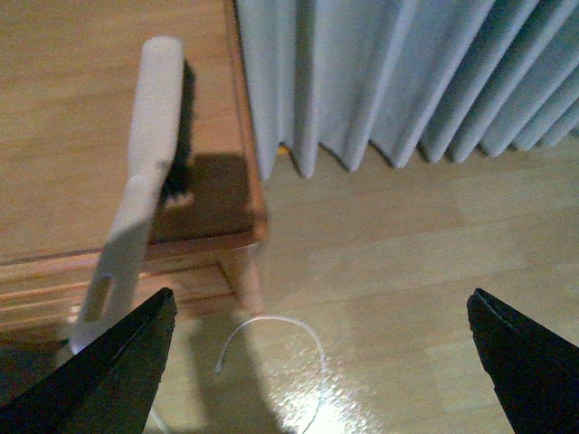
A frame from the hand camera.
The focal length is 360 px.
What is the distance between the camera and the floor at (407,254)?
Answer: 88.6cm
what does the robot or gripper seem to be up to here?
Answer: it looks like it's reaching for a long pale-handled item that sticks out over the edge of the wooden surface.
Is pixel (256,173) out past 50cm from the camera?
Answer: no
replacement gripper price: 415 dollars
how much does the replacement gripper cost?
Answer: 415 dollars
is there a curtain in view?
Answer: yes, a pale blue-grey curtain hangs at the top of the picture.
For pixel (350,130) and pixel (319,43), how much farther from the camera is the first?
Answer: 25.4cm
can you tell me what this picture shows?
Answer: a blurry view past two dark gripper fingers of a long pale-handled item hanging over the edge of a brown wooden table, with a light wood-look floor and a pale curtain behind.
